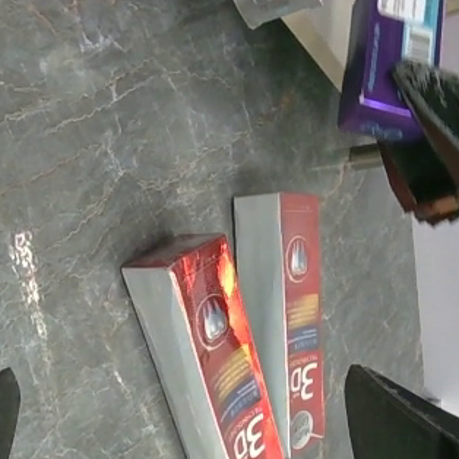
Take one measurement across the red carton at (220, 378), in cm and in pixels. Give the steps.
Physical span ≈ 6.6 cm
Edge pixels: (167, 397), (259, 366)
Span in the image = sqrt((259 - 167)^2 + (397 - 366)^2) = 97 px
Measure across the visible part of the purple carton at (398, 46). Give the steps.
Physical span ≈ 5.2 cm
Edge pixels: (350, 40), (438, 52)
Span in the image = sqrt((438 - 350)^2 + (52 - 40)^2) = 89 px
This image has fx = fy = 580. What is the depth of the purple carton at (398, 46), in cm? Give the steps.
Distance from the camera = focal length * physical span / span in the image = 580 * 5.2 / 89 = 33.9 cm
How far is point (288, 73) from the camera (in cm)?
48.6
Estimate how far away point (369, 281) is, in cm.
61.7
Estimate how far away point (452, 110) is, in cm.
32.4
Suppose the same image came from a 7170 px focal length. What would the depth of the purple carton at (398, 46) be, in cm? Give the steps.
Distance from the camera = focal length * physical span / span in the image = 7170 * 5.2 / 89 = 418.9 cm
